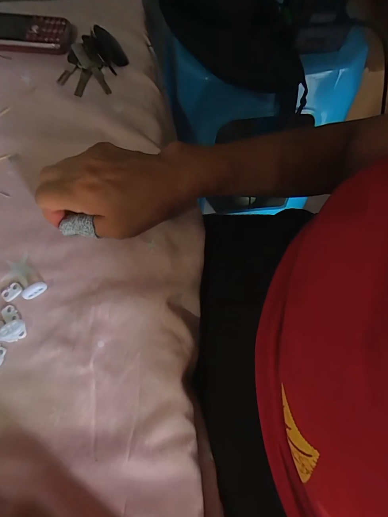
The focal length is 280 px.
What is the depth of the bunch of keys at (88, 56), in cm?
35.4
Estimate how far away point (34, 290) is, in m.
0.262
